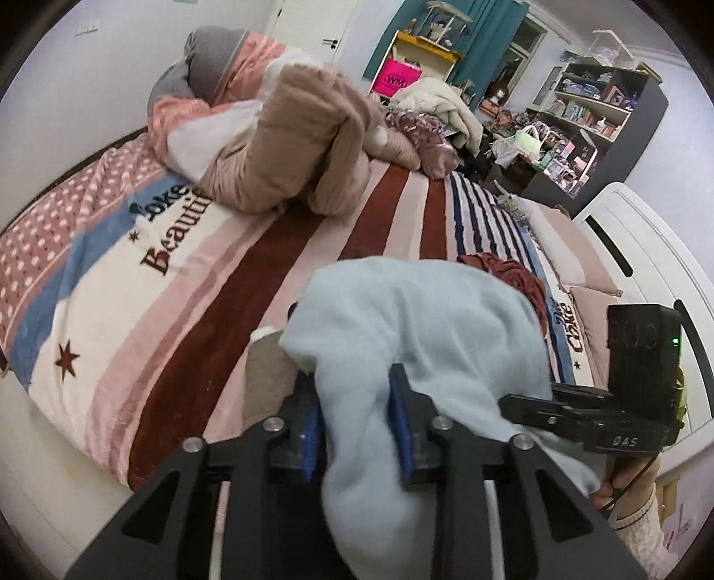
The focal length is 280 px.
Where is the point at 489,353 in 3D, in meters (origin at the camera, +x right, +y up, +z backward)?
(0.079, -0.030, -0.144)

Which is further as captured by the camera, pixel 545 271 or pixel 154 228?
pixel 545 271

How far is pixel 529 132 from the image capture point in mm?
1538

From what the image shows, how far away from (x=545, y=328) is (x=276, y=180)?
665mm

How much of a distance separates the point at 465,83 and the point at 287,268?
2868mm

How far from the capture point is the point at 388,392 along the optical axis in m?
0.100

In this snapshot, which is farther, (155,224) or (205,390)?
(155,224)

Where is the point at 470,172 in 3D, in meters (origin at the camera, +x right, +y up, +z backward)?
(0.834, 0.934, -1.691)

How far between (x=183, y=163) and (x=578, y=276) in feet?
4.462

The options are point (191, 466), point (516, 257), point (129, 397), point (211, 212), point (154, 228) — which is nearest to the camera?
point (191, 466)

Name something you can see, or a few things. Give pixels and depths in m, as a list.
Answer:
- pale blue garment (419, 321): 0.135 m

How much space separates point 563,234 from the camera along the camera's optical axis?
3.422 feet

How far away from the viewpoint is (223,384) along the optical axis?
0.265 metres

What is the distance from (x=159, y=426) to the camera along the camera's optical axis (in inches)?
8.12

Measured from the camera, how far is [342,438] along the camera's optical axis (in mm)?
82

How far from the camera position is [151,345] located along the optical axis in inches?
9.82

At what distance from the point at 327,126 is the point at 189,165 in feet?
0.959

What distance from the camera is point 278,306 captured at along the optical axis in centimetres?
35.4
